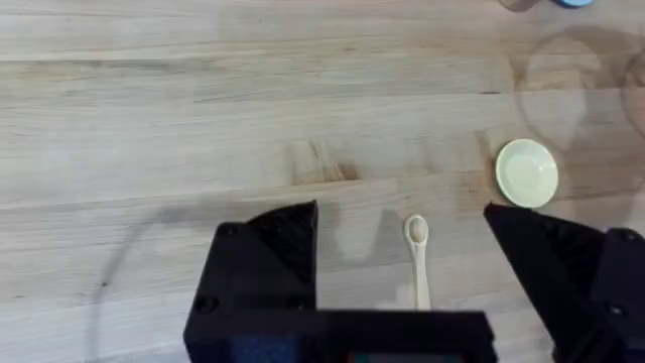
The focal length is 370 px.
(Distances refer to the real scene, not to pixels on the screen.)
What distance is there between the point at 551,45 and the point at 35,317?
0.630 meters

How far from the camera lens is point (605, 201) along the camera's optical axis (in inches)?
17.65

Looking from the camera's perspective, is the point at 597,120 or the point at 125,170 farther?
the point at 597,120

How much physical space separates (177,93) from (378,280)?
27.9cm

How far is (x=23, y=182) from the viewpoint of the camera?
1.083ft

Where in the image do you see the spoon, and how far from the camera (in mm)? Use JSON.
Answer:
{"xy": [417, 256], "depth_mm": 390}

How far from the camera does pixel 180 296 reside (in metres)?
0.341

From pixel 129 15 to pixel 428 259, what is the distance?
1.306 ft

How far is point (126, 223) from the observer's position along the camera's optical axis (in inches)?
13.46

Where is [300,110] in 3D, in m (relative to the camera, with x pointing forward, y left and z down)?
(0.390, 0.020, -0.079)

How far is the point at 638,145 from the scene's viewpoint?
46.9 cm

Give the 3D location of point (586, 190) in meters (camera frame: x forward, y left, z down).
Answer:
(0.445, -0.323, 0.006)

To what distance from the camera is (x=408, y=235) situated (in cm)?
39.2

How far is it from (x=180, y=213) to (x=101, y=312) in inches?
4.29

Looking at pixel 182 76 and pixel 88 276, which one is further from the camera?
pixel 182 76

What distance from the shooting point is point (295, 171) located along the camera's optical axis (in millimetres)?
380

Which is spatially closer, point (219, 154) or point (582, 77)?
point (219, 154)

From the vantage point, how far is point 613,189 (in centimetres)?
45.3
